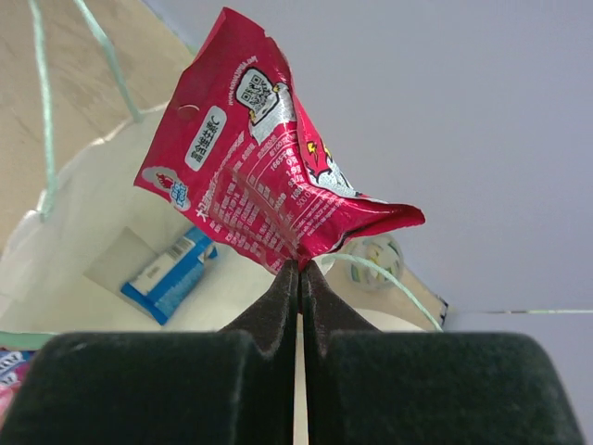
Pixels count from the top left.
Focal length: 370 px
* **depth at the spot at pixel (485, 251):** 58.7 cm
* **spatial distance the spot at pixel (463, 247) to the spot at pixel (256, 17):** 46.6 cm
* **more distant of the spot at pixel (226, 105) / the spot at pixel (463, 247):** The spot at pixel (463, 247)
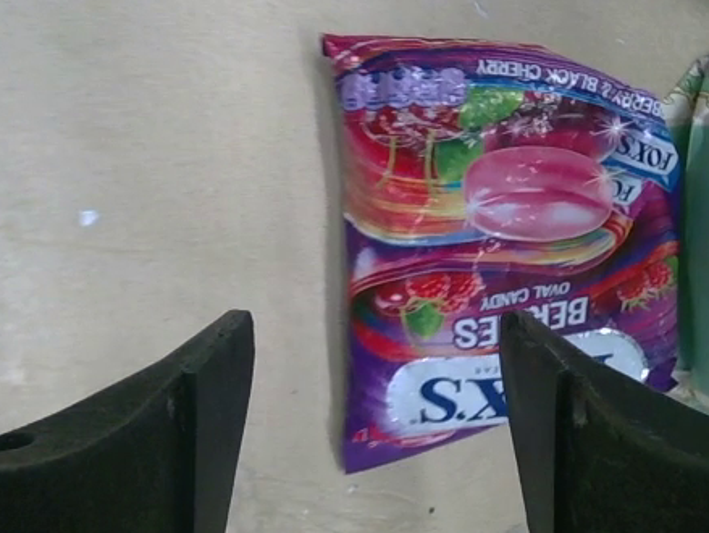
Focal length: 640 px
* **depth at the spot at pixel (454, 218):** 20.4 cm
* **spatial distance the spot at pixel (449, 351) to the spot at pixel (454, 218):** 4.7 cm
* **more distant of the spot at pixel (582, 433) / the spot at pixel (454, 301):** The spot at pixel (454, 301)
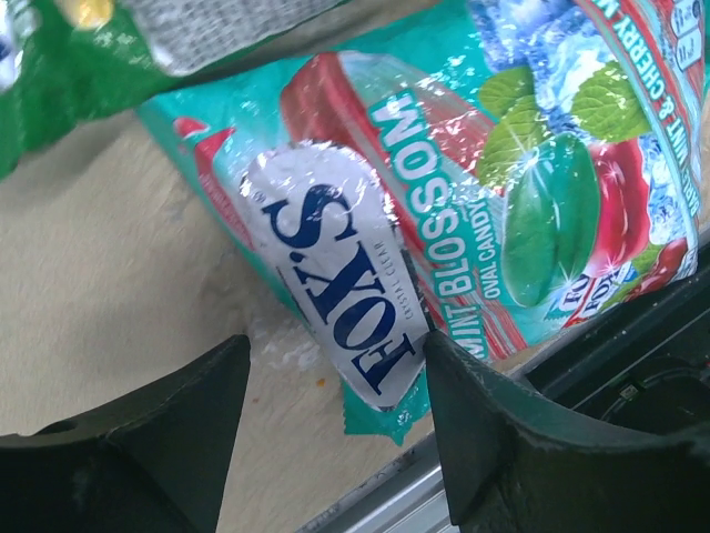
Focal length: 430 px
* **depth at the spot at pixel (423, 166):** 10.6 cm
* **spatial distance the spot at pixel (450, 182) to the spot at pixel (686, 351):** 18.2 cm
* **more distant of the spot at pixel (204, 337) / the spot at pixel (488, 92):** The spot at pixel (204, 337)
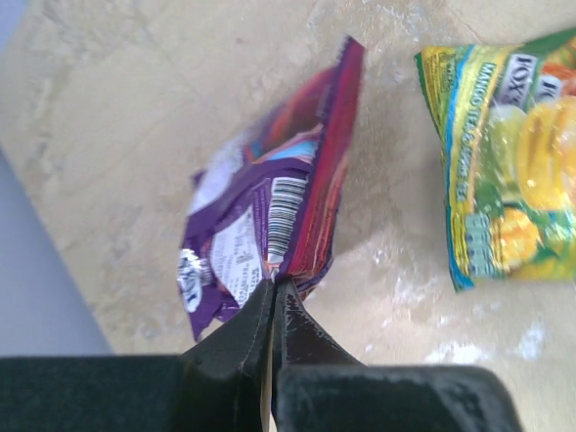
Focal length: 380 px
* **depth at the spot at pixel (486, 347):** 22.3 cm
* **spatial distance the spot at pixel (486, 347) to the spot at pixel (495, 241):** 7.8 cm
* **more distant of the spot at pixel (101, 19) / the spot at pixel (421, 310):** The spot at pixel (101, 19)
